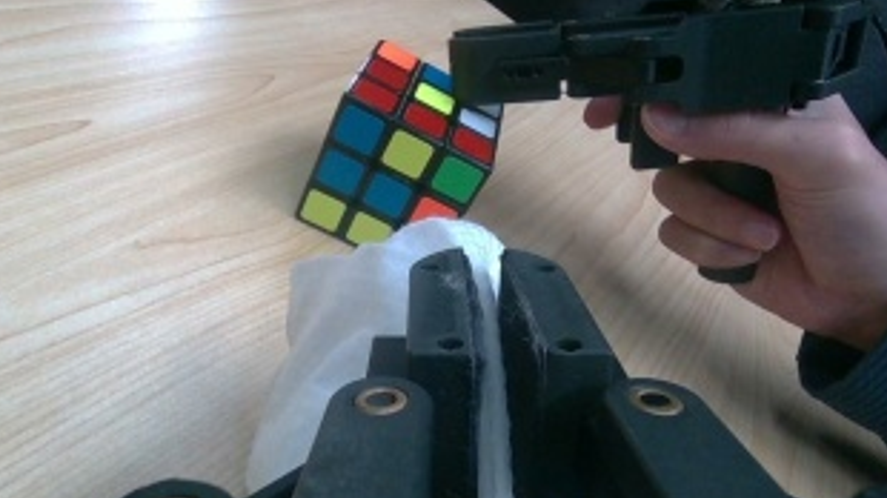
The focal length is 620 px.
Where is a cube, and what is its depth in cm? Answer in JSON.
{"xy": [404, 161], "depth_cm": 22.0}
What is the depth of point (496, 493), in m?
0.088
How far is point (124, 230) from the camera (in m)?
0.199
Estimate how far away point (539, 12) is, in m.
1.250
